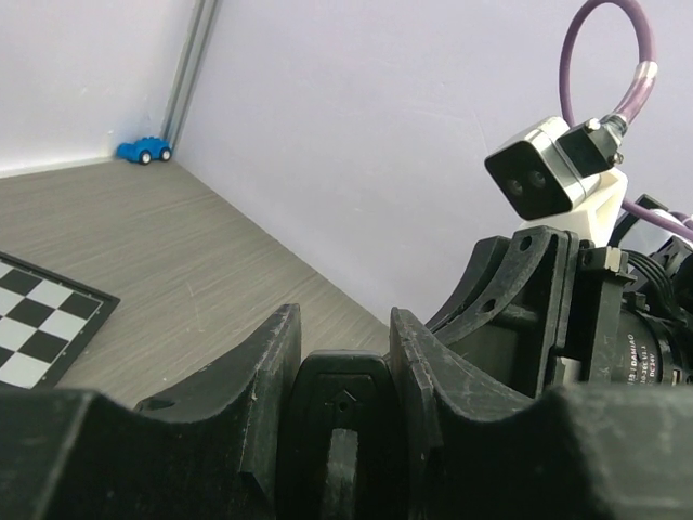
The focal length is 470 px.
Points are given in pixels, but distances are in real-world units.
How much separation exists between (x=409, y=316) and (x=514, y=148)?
0.120 meters

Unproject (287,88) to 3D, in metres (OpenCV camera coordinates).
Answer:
(-0.104, -0.303, 0.826)

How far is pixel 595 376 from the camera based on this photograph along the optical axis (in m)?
0.174

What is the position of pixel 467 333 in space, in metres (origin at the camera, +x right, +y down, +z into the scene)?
(0.048, 0.029, 0.185)

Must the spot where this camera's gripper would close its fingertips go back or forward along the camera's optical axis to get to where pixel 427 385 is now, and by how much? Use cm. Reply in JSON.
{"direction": "back", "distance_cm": 6.2}

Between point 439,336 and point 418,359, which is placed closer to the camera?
point 418,359

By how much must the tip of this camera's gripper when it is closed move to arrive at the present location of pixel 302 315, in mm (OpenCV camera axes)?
(-70, 72, 609)

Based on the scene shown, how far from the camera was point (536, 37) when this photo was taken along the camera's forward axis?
0.636m

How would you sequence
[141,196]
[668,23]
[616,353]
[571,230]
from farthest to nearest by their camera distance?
[141,196] → [668,23] → [571,230] → [616,353]

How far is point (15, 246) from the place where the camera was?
23.65 inches

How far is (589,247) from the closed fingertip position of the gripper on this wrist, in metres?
0.114

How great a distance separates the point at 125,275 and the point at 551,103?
64.3 centimetres

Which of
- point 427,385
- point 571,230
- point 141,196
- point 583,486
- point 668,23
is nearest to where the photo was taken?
point 583,486

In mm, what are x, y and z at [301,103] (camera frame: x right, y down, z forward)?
(-79, -274, 821)

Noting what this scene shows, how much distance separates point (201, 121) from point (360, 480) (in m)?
0.934

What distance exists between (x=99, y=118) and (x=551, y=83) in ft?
2.407

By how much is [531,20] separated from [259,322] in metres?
0.573

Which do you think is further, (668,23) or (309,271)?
(309,271)

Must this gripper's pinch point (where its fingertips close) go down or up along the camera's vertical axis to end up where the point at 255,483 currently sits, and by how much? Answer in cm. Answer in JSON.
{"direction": "down", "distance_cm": 2.2}

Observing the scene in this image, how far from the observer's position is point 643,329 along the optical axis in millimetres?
201

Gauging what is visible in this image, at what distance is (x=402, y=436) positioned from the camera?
104 mm

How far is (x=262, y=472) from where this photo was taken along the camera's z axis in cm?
8.9

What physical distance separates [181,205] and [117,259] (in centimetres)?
19.9

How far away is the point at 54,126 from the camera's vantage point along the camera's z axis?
747 mm

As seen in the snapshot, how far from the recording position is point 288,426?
0.105 meters

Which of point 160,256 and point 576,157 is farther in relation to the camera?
point 160,256

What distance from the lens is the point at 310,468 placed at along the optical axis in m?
0.104
